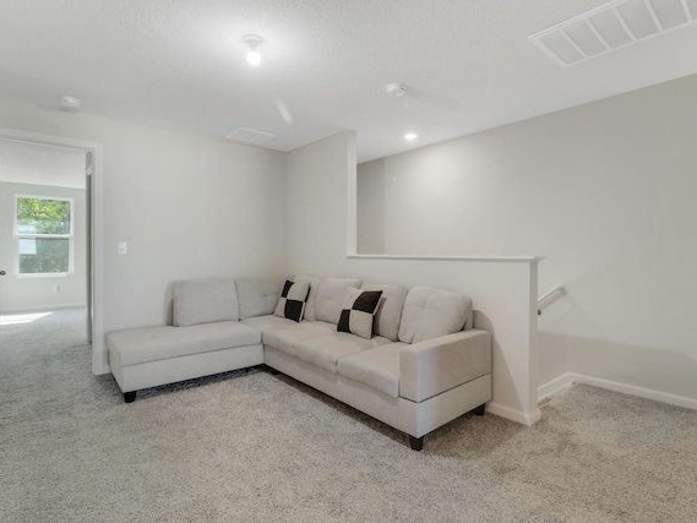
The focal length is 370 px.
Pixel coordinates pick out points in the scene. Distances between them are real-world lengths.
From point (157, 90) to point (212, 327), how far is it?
203 centimetres

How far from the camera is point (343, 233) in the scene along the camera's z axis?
3952mm

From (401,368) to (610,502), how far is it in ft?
3.67

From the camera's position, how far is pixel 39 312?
691 cm

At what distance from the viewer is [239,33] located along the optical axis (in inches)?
84.8

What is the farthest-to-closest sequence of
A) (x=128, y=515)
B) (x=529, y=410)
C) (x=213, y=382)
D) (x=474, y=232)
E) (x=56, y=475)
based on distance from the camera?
(x=474, y=232) → (x=213, y=382) → (x=529, y=410) → (x=56, y=475) → (x=128, y=515)

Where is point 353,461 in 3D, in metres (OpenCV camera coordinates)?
(0.03, 1.09, 2.03)

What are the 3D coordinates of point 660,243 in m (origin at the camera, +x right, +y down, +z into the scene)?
(2.38, -0.14, 2.78)

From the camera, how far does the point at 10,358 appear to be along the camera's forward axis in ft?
13.1

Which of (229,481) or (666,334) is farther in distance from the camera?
(666,334)

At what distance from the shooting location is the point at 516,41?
87.0 inches

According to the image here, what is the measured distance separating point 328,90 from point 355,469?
2617 mm

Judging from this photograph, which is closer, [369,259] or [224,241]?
[369,259]

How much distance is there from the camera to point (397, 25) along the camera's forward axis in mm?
2073

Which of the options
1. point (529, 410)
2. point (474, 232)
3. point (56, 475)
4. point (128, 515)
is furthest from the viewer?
point (474, 232)

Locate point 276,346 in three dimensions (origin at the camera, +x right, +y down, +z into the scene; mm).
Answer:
(-622, 732, 3249)

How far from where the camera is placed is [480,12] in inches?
76.8

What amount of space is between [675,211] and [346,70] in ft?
8.63

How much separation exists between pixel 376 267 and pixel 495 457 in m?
1.88

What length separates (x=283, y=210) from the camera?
4772 mm

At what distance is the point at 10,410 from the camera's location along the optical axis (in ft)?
8.92

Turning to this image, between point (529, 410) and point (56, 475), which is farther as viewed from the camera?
point (529, 410)

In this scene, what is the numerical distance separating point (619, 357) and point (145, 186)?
15.0 feet
